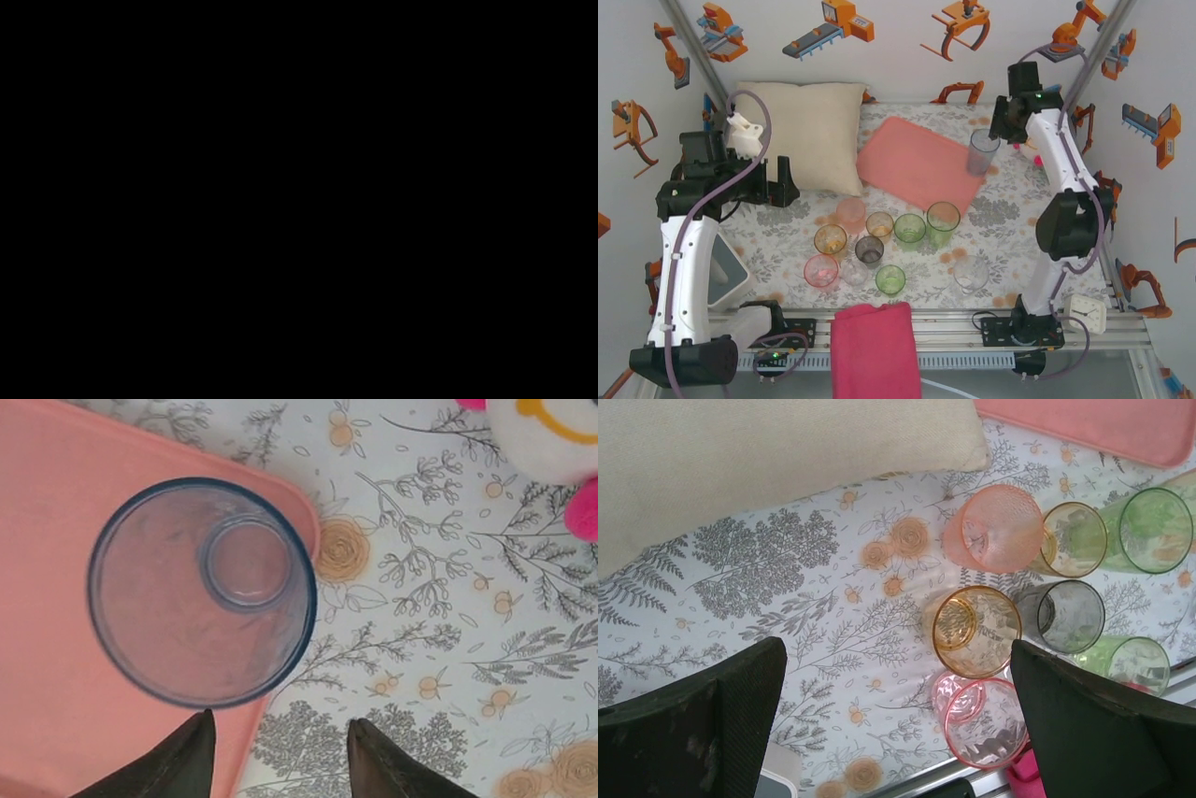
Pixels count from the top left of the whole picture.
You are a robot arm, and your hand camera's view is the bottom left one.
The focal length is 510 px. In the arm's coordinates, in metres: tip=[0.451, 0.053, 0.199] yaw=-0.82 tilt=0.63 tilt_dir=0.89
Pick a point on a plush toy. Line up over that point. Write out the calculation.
Plush toy: at (597, 440)
Where the gripper would land: (312, 620)
Gap right in the picture ≈ 0.127 m
Gap up in the picture ≈ 0.095 m
Picture right, in the arm's axes = (cos(yaw), sin(yaw)) = (cos(-0.82), sin(-0.82)) = (0.682, -0.731)
Picture up, in the arm's axes = (-sin(yaw), cos(yaw)) = (0.731, 0.682)
Move = gap right × picture right + gap up × picture up = 0.127 × (0.682, -0.731) + 0.095 × (0.731, 0.682) = (0.156, -0.028) m
Target = tip + move = (0.451, 0.053) + (0.156, -0.028) = (0.607, 0.025) m
Distance to move = √(0.156² + (-0.028)²) = 0.158 m
Lined up before moving (within 0.02 m)? 0.158 ≥ 0.02, so no
